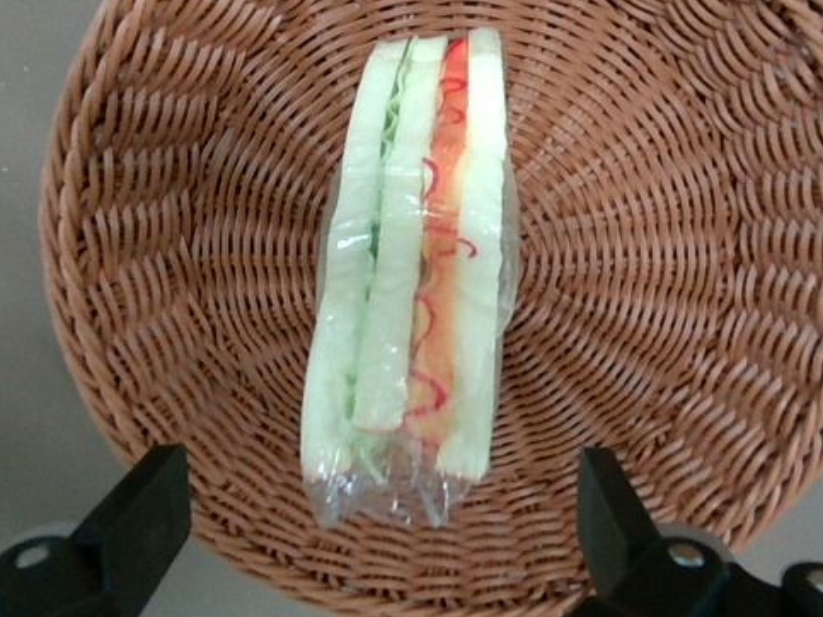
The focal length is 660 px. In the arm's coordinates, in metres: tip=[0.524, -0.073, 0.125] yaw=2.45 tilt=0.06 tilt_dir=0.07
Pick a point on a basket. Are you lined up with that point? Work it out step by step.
Basket: pixel (706, 167)
Going straight down, the gripper lands at: (388, 457)
Gap right in the image ≈ 0.113 m
Gap up in the image ≈ 0.060 m
Image right, in the arm's axes = (cos(yaw), sin(yaw)) = (cos(2.45), sin(2.45)) = (-0.770, 0.638)
Image up, in the arm's axes = (-sin(yaw), cos(yaw)) = (-0.638, -0.770)
Move = gap right · image right + gap up · image up = 0.113 · (-0.770, 0.638) + 0.060 · (-0.638, -0.770) = (-0.125, 0.026) m
Target = tip + move = (0.524, -0.073) + (-0.125, 0.026) = (0.399, -0.047) m
Length of the move = √((-0.125)² + 0.026²) = 0.128 m
Lined up (within 0.02 m)? 0.128 ≥ 0.02, so no
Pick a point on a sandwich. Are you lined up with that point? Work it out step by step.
Sandwich: pixel (414, 265)
Going straight down, the gripper lands at: (388, 457)
Gap right in the image ≈ 0.005 m
Gap up in the image ≈ 0.042 m
Image right, in the arm's axes = (cos(yaw), sin(yaw)) = (cos(2.45), sin(2.45)) = (-0.770, 0.638)
Image up, in the arm's axes = (-sin(yaw), cos(yaw)) = (-0.638, -0.770)
Move = gap right · image right + gap up · image up = 0.005 · (-0.770, 0.638) + 0.042 · (-0.638, -0.770) = (-0.031, -0.029) m
Target = tip + move = (0.524, -0.073) + (-0.031, -0.029) = (0.493, -0.102) m
Length of the move = √((-0.031)² + (-0.029)²) = 0.042 m
Lined up (within 0.02 m)? 0.042 ≥ 0.02, so no
